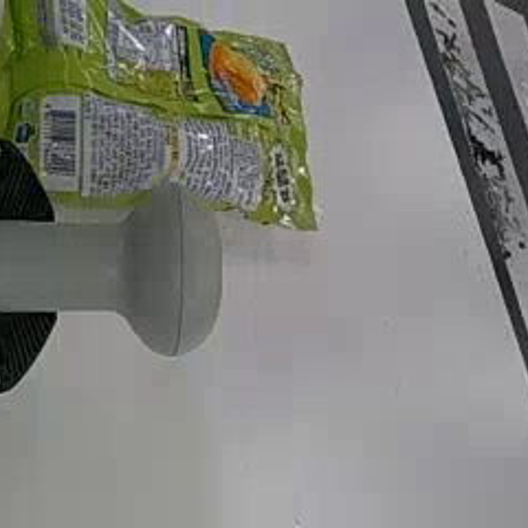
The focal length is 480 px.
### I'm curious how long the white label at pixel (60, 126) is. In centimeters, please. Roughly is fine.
Somewhere around 5 centimeters.

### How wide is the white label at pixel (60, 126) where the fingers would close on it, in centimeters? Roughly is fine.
About 2 centimeters across.

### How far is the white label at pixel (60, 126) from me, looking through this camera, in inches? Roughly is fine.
That's 10 inches.

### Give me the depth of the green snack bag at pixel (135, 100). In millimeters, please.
Maybe 290 millimeters.

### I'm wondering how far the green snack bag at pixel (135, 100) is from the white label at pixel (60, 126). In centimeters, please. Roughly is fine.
Roughly 5 centimeters in a straight line.

